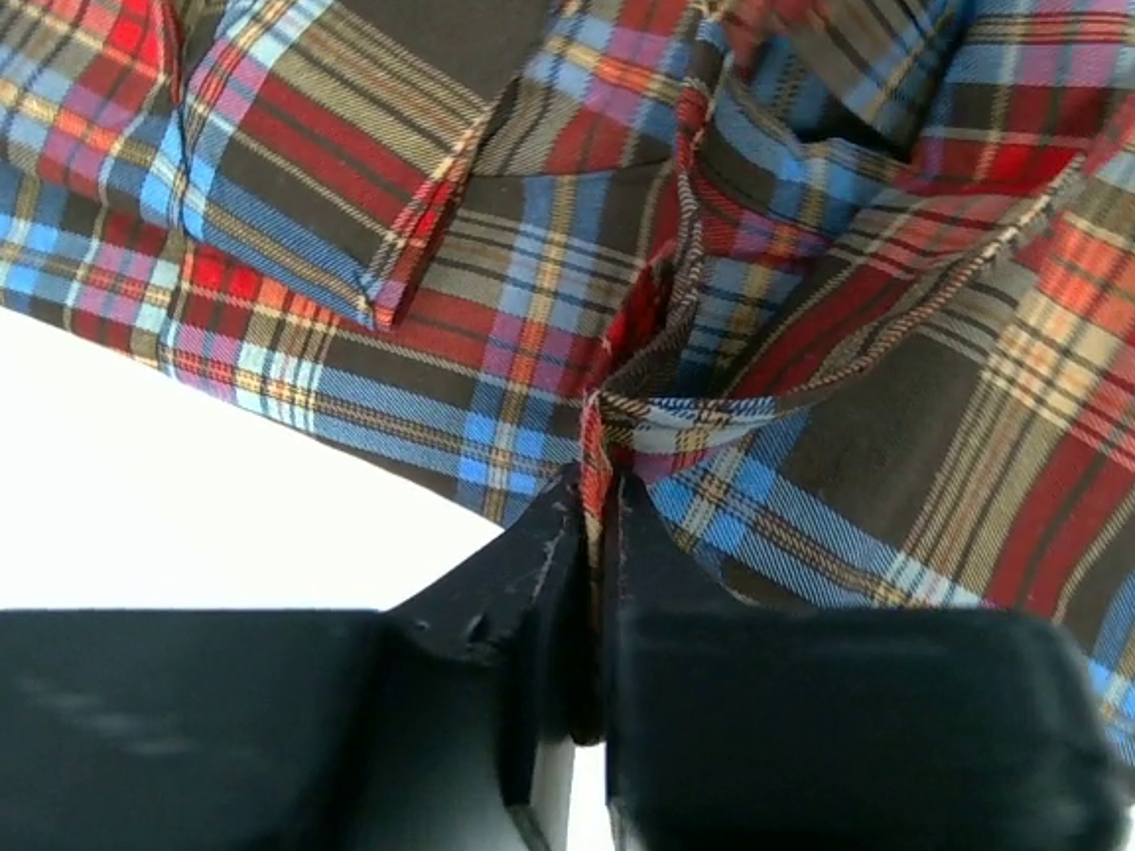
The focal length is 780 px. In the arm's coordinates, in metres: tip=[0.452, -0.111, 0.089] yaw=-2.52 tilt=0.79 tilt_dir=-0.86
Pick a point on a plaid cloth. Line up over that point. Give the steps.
Plaid cloth: at (852, 229)
Where the gripper would land: (598, 489)
Offset right in the picture ≈ 0.054 m
Offset up in the picture ≈ 0.055 m
Picture right, in the arm's axes = (cos(yaw), sin(yaw)) = (cos(-2.52), sin(-2.52)) = (-0.813, -0.582)
Picture up, in the arm's axes = (-sin(yaw), cos(yaw)) = (0.582, -0.813)
Move = offset right * picture right + offset up * picture up = 0.054 * (-0.813, -0.582) + 0.055 * (0.582, -0.813) = (-0.012, -0.076) m
New position = tip + move = (0.452, -0.111) + (-0.012, -0.076) = (0.440, -0.187) m
Distance to move = sqrt((-0.012)^2 + (-0.076)^2) = 0.077 m
Lined up already (within 0.02 m)? 0.077 >= 0.02, so no
